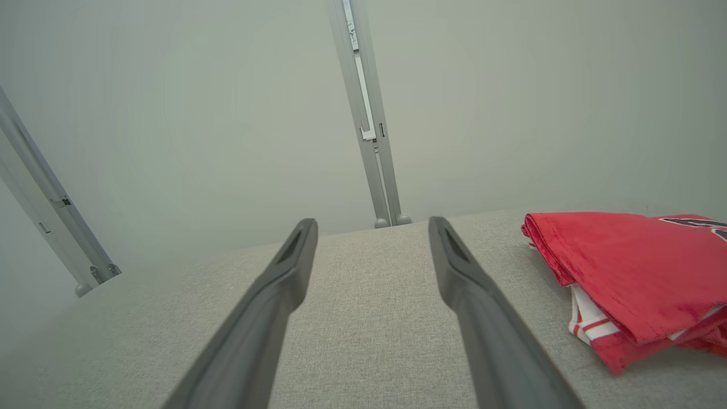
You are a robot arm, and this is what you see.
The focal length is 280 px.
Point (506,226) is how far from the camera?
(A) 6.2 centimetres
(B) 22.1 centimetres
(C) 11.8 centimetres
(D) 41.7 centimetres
(D)

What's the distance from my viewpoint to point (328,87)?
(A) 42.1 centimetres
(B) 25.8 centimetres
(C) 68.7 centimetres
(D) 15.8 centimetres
(C)

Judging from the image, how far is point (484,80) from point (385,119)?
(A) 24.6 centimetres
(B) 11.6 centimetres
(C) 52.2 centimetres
(A)

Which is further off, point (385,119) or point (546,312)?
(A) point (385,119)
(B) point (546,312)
(A)

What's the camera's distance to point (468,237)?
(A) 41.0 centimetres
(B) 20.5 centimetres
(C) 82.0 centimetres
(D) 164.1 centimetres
(A)

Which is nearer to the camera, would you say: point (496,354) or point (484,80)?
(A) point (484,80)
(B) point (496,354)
(B)

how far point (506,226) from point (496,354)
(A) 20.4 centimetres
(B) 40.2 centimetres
(B)

